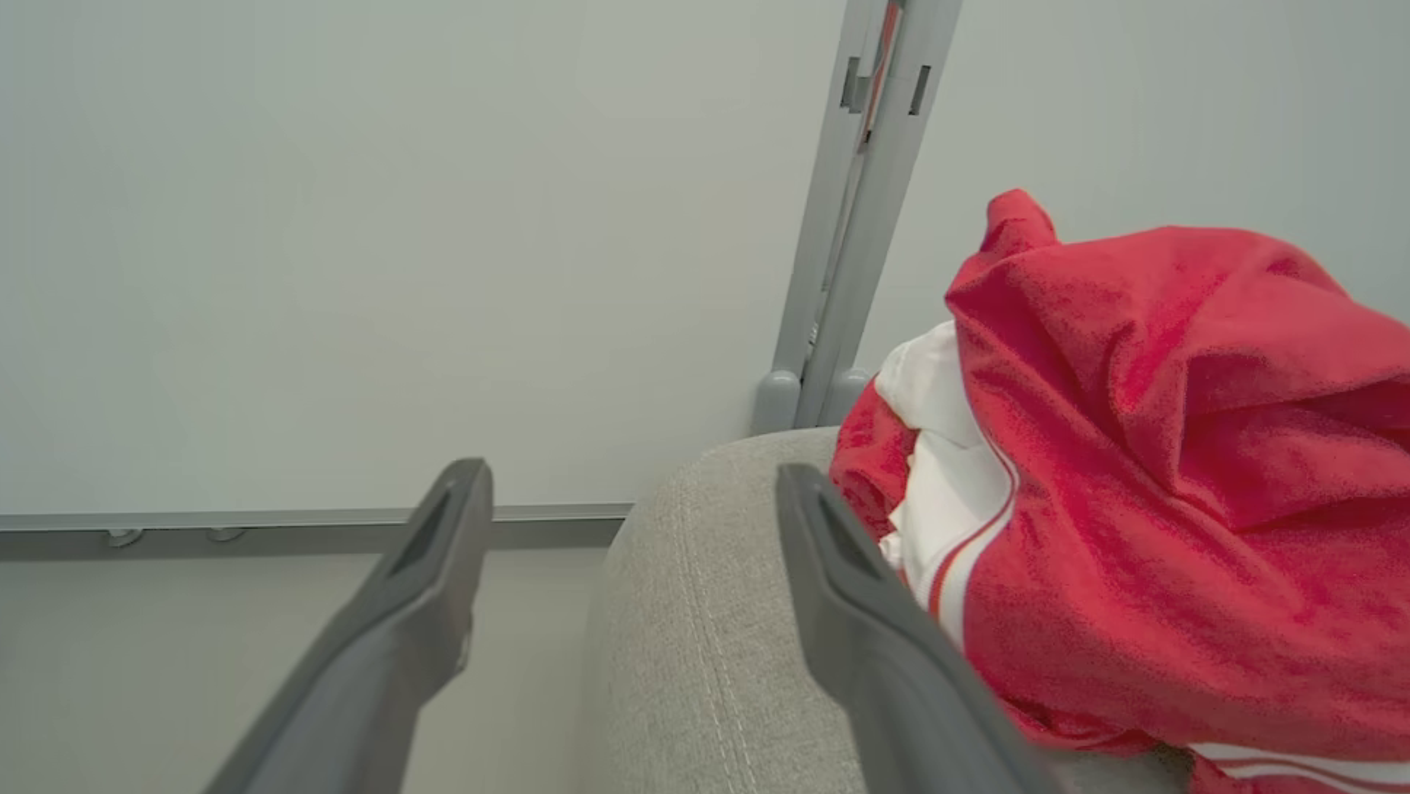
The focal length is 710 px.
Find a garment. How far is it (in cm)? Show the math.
Location: (1186, 544)
Endpoints: (1064, 747), (1358, 304)
Span in pixels = √((1358 - 1064)² + (747 - 304)²) = 532 px
Actual span ≈ 14.6 cm
Depth = focal length × actual span / span in pixels = 710 × 14.6 / 532 = 19.5 cm
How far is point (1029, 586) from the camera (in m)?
0.195
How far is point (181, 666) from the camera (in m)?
0.637
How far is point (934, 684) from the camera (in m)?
0.070
